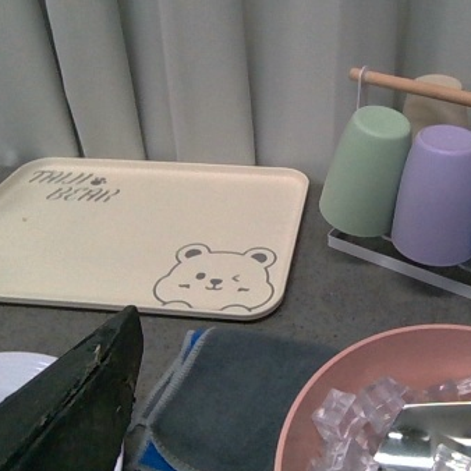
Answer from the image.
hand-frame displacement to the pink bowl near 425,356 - right by 65mm, down by 201mm and forward by 184mm
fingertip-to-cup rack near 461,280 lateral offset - right by 131mm
